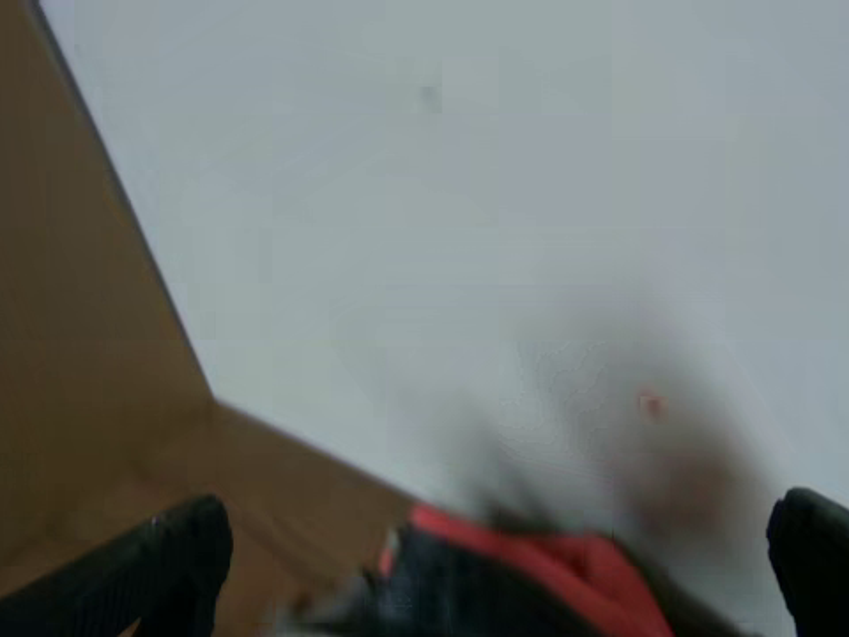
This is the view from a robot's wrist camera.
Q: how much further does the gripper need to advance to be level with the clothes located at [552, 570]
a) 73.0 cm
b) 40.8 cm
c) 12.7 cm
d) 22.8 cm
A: c)
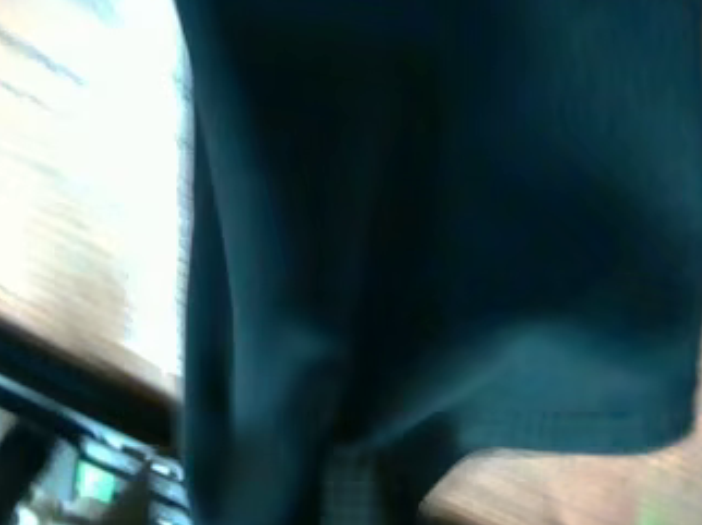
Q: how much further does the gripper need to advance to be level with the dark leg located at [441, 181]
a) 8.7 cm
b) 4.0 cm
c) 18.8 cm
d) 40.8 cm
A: a)
